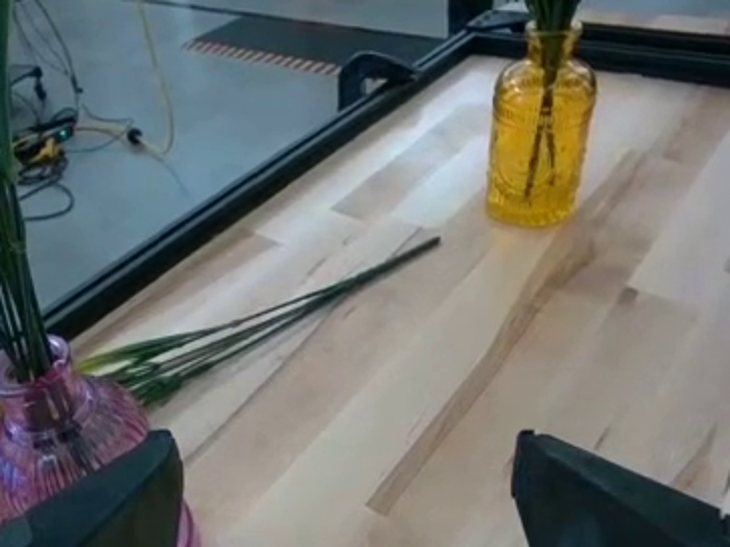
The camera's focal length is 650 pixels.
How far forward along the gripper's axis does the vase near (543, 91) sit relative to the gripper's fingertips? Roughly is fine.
~35cm
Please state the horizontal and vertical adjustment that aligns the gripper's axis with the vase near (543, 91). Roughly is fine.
15cm right, then 7cm up
